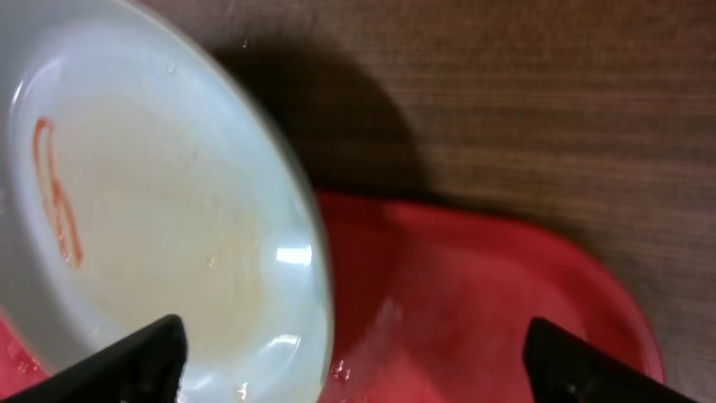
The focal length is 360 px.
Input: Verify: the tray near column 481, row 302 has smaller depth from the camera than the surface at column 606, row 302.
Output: No.
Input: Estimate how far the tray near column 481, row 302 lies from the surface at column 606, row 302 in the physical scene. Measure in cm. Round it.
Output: Roughly 4 centimetres.
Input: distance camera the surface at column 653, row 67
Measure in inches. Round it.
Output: It's 4 inches away.
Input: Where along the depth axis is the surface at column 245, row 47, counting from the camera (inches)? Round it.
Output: 5 inches.
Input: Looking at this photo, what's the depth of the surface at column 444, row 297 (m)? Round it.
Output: The depth is 0.13 metres.
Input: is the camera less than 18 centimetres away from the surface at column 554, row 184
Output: Yes.
